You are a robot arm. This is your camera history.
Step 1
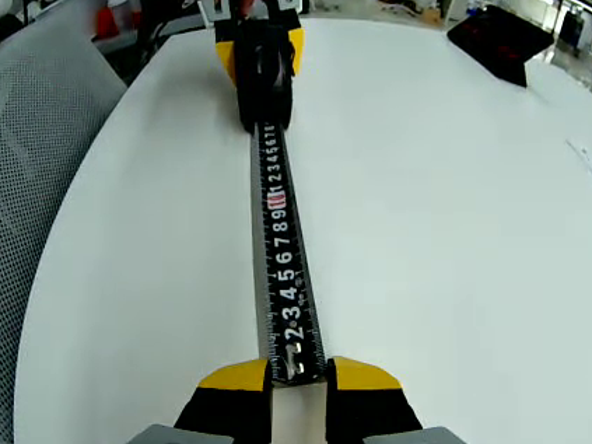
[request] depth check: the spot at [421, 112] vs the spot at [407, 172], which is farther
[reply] The spot at [421, 112]
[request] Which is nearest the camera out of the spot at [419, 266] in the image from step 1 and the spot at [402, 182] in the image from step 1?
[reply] The spot at [419, 266] in the image from step 1
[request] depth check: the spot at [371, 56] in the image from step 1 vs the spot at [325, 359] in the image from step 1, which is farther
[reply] The spot at [371, 56] in the image from step 1
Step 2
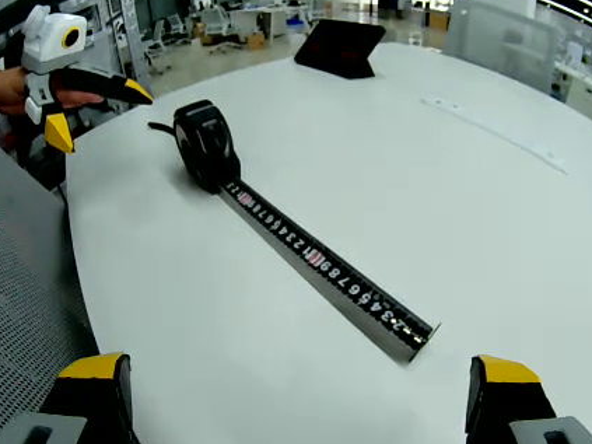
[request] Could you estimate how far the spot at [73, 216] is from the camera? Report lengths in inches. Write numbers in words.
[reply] Twelve inches
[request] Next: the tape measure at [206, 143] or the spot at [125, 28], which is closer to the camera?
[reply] The tape measure at [206, 143]
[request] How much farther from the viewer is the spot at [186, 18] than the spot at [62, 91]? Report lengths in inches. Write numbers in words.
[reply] One hundred fifty-five inches
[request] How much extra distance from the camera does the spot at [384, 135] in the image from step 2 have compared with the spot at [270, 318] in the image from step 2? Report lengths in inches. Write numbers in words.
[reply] Seven inches
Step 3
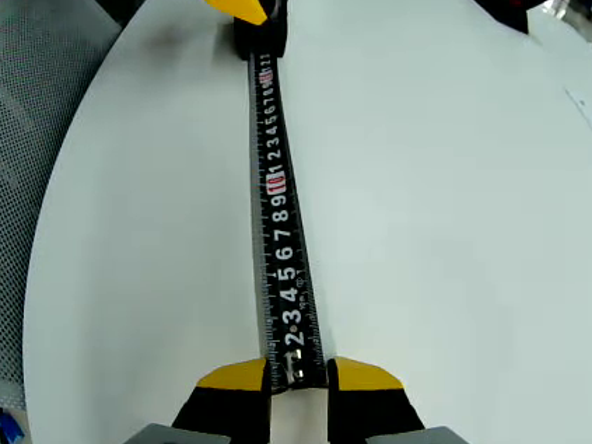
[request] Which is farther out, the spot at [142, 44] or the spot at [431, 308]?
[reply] The spot at [142, 44]
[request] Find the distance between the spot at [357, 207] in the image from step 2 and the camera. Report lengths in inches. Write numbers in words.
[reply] Eleven inches
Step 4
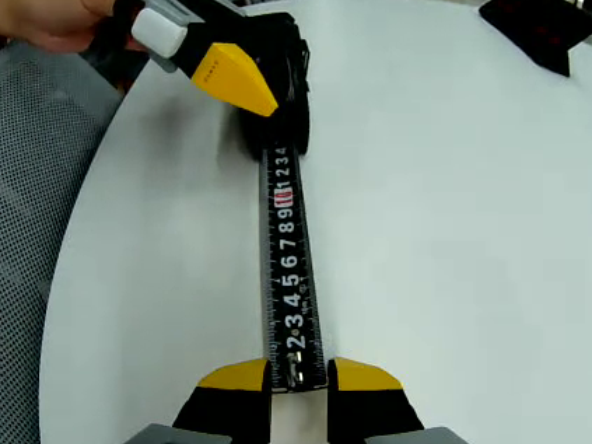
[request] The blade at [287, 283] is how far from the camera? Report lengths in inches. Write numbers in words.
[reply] Five inches
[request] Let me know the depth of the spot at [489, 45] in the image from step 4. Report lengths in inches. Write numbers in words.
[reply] Eleven inches
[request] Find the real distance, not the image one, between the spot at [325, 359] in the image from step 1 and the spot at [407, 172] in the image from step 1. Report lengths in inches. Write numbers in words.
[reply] Six inches
